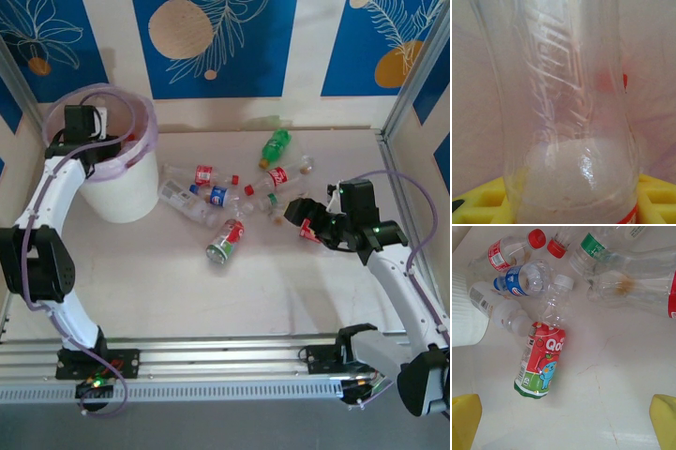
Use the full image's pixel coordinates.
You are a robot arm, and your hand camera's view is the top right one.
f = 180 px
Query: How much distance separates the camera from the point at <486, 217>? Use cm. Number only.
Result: 5.8
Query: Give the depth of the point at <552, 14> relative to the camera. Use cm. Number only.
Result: 12.3
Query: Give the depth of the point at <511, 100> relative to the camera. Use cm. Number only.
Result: 14.8
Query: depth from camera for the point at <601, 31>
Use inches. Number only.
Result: 5.4
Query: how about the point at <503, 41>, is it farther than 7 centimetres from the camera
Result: Yes
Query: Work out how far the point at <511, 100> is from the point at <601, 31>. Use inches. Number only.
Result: 3.4
